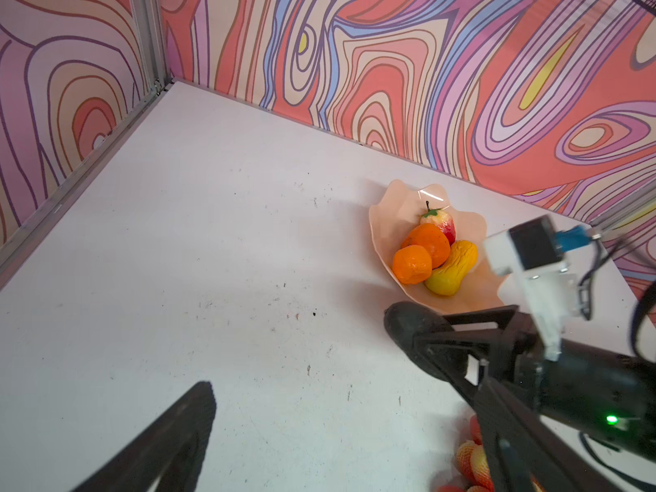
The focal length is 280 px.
From the camera's viewpoint, the farther of pixel column 571, row 301 and the smaller orange at column 412, row 263 is the smaller orange at column 412, row 263.
Looking through the camera, pixel column 58, row 40 is about thirty-six centimetres away.
Relative to the camera, pixel column 232, row 161 sits at a depth of forty-nine centimetres.
From the lens, pixel column 196, row 453 is about nine centimetres away.
Pixel column 438, row 329 appears at a camera distance of twenty-seven centimetres.
Seen from the camera, pixel column 440, row 277 lies at a depth of forty-two centimetres.
